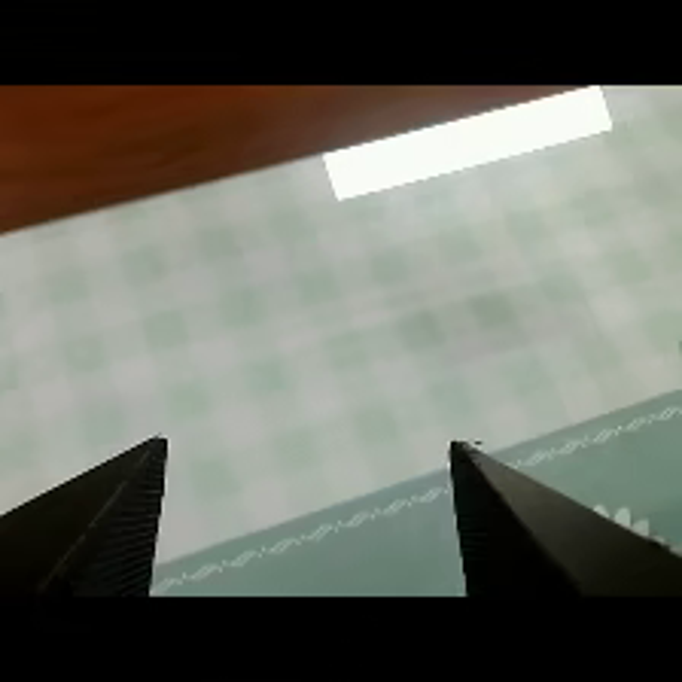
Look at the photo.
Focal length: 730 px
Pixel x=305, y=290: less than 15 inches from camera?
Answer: Nope
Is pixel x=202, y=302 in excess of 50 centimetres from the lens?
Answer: Yep
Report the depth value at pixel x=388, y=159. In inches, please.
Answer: About 30.8 inches
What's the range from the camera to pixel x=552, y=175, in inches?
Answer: About 30.9 inches
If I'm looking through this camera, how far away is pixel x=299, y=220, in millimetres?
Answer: About 747 millimetres
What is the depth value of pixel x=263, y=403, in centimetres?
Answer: About 66.5 centimetres
